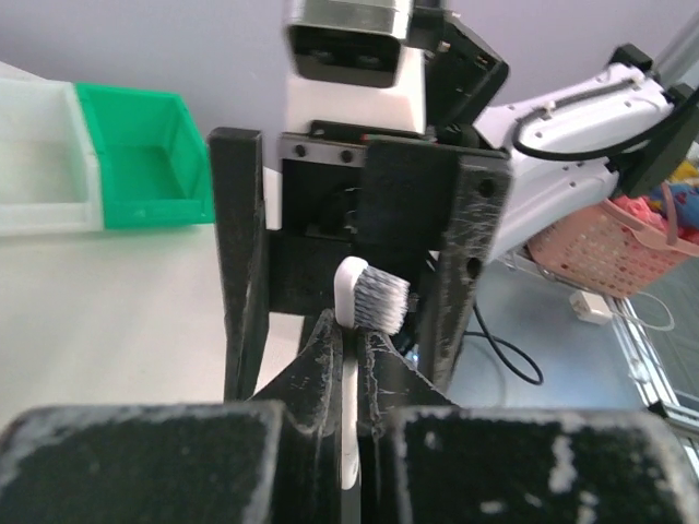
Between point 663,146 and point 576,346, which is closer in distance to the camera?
point 663,146

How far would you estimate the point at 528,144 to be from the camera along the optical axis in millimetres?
365

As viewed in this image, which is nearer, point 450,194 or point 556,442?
point 556,442

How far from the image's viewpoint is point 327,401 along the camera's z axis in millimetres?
78

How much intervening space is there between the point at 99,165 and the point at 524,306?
2.050 ft

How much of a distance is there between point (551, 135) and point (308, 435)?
1.259ft

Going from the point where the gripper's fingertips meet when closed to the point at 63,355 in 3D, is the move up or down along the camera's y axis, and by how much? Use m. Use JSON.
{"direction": "down", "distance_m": 0.063}

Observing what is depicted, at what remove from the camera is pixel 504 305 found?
2.394ft

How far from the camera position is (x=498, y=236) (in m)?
0.446

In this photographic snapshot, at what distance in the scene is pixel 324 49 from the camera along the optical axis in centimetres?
16.4

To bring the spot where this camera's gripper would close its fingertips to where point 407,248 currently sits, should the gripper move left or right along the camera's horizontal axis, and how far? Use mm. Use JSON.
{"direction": "right", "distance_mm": 25}

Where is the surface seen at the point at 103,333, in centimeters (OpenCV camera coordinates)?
(-22.9, 6.7, 43.7)

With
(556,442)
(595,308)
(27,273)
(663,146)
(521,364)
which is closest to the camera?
(556,442)

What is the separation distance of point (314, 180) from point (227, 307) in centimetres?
6.7

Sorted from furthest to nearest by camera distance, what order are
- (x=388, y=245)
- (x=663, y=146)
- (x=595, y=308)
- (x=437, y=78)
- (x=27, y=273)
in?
(x=595, y=308)
(x=27, y=273)
(x=663, y=146)
(x=437, y=78)
(x=388, y=245)

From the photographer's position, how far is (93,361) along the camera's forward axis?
41.7 cm

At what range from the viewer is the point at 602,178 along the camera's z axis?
0.433 m

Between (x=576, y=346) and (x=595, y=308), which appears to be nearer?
(x=576, y=346)

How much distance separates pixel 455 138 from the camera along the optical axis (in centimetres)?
27.1

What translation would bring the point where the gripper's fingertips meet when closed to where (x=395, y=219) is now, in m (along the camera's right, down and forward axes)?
(0.019, -0.036, 0.055)

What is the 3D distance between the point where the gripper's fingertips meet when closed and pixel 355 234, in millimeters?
71

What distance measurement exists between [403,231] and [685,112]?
0.324 meters

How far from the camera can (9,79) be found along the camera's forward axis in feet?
1.637

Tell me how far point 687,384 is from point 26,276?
2.772 m

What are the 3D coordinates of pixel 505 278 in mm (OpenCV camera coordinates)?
(260, 28, 779)

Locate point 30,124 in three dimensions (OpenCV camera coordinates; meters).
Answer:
(-0.361, -0.155, 0.532)

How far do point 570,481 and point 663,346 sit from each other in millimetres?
2949
